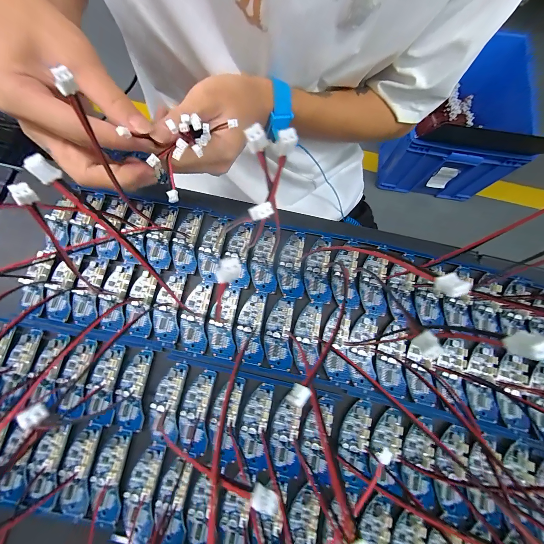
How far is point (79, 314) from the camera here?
8.99 inches

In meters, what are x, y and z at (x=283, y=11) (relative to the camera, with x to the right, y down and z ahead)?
(0.009, -0.200, 0.189)

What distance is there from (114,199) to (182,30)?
0.519ft

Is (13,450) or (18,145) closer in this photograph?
(13,450)

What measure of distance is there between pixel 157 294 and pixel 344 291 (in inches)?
6.87

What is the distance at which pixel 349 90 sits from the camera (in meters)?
0.286

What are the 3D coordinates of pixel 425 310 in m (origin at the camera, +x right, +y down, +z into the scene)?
(0.140, 0.035, 0.224)

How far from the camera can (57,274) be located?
236 mm

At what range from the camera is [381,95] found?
0.283 m

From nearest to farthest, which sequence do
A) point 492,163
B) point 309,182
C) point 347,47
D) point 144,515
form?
point 144,515 < point 347,47 < point 309,182 < point 492,163

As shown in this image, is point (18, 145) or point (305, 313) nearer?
point (305, 313)

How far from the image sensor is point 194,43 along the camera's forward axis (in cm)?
20.9

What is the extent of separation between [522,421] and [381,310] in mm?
143

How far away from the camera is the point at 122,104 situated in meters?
0.165

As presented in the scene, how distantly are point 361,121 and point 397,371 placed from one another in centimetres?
28.3

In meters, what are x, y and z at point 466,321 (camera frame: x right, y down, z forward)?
(0.176, 0.044, 0.223)

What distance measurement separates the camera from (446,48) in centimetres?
22.9

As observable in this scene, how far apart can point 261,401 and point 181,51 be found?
310mm

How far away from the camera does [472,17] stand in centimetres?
20.8

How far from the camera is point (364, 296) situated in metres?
0.230

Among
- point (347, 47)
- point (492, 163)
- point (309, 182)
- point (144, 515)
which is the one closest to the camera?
point (144, 515)

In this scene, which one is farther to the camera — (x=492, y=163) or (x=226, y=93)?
(x=492, y=163)

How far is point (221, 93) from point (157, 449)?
0.296 meters
